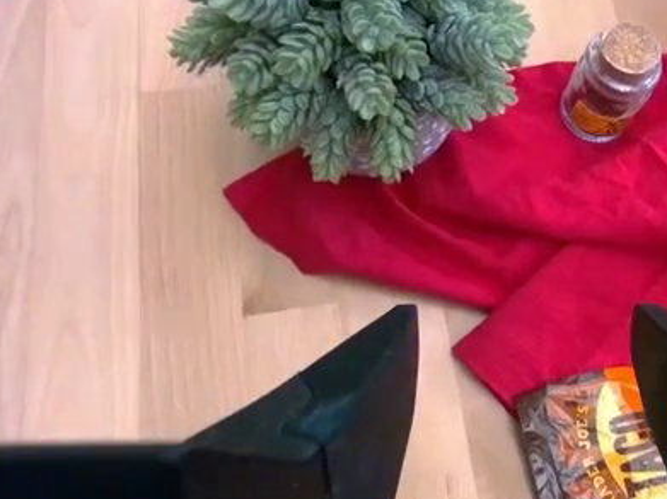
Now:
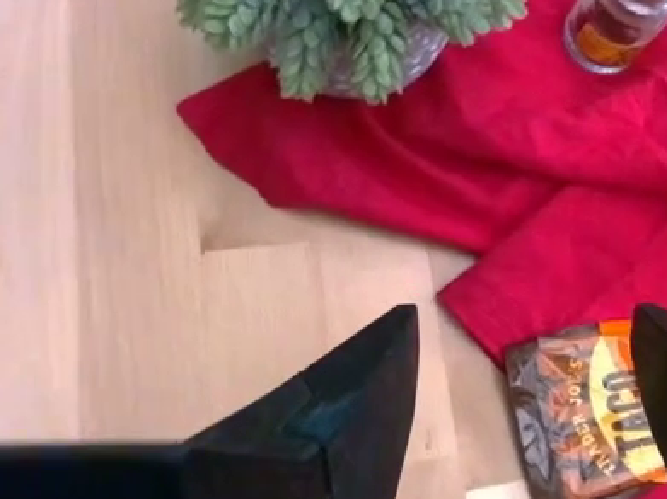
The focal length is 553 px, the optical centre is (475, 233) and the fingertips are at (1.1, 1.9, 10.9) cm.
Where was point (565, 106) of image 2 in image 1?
[561, 174]
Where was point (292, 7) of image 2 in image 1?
[321, 109]
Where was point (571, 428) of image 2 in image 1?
[582, 470]
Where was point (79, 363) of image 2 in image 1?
[138, 422]
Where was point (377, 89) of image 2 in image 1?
[392, 170]
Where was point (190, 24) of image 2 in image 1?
[238, 125]
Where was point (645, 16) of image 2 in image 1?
[627, 92]
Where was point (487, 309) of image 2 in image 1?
[498, 360]
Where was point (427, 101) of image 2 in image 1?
[438, 176]
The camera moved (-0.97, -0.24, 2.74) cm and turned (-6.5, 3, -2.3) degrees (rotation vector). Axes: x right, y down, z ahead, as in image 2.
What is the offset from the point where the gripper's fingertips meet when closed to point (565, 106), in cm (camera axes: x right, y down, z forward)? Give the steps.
In image 1: (561, 174)
Lens distortion: small
Corrected for the turn = (561, 174) rotated by (6.5, -3, 2.3) degrees = (536, 113)
Shift in x = 536 − 565 = -29 px
Pixels from centre = 536 − 475 = 61 px
Depth = (focal length × move right − pixels from centre × move ahead) / shift = (553 × (-0.97) − 61 × 2.74) / (-29) = (-536.41 − 167.14) / (-29) = -703.55 / (-29) = 24.3 cm
Right of the camera = (x − centre x) × depth / focal length = (565 − 475) × 24.3 / 553 = 4.0 cm
Down from the camera = (y − centre y) × depth / focal length = (106 − 233) × 24.3 / 553 = -5.6 cm
Offset = (right, down, depth) − fingertips = (4.0, -5.6, 24.3) − (1.1, 1.9, 10.9) = (2.9, -7.5, 13.4) cm
If I closed now, would that point be between the fingertips? no
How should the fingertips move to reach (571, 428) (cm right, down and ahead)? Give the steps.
In image 1: (582, 470)
Lens distortion: small
Corrected for the turn = (582, 470) rotated by (6.5, -3, 2.3) degrees = (541, 401)
Shift in x = 541 − 571 = -30 px
Pixels from centre = 541 − 475 = 66 px
Depth = (focal length × move right − pixels from centre × move ahead) / shift = (553 × (-0.97) − 66 × 2.74) / (-30) = (-536.41 − 180.84) / (-30) = -717.25 / (-30) = 23.9 cm
Right of the camera = (x − centre x) × depth / focal length = (571 − 475) × 23.9 / 553 = 4.1 cm
Down from the camera = (y − centre y) × depth / focal length = (428 − 233) × 23.9 / 553 = 8.4 cm
Offset = (right, down, depth) − fingertips = (4.1, 8.4, 23.9) − (1.1, 1.9, 10.9) = (3.0, 6.5, 13.0) cm
If I closed now, would that point be between the fingertips? no
